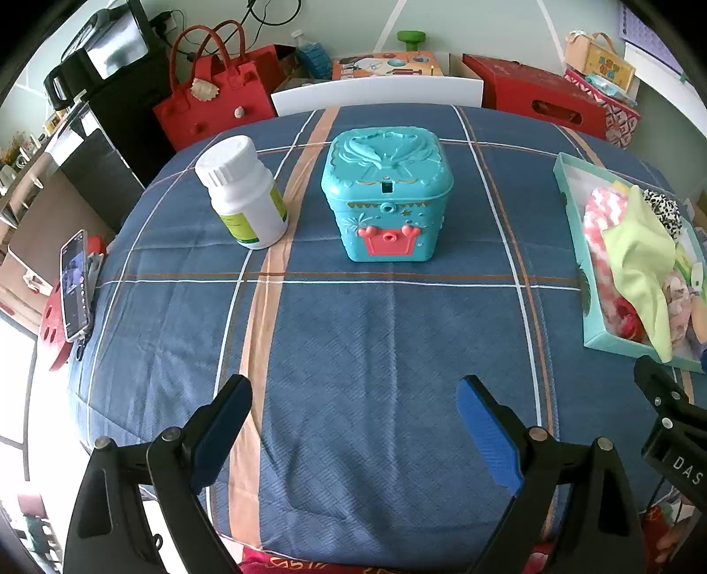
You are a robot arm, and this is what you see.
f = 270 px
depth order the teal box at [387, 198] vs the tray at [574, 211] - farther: The tray
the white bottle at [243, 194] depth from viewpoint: 18.8 cm
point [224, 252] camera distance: 25.2 cm
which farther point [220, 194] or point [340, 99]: Point [340, 99]
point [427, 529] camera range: 12.0 cm
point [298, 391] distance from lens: 17.7 cm
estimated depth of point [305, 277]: 22.1 cm
